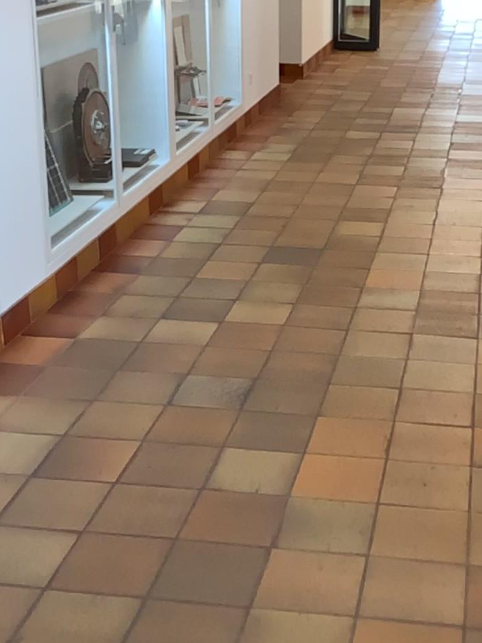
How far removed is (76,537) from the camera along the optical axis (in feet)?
9.86

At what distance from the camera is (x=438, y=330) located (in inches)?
167

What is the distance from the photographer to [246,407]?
368cm

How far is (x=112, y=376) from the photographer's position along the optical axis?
155 inches

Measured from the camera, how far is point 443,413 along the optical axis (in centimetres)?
359

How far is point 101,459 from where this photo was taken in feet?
11.1

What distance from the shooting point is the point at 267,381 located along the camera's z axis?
12.7ft
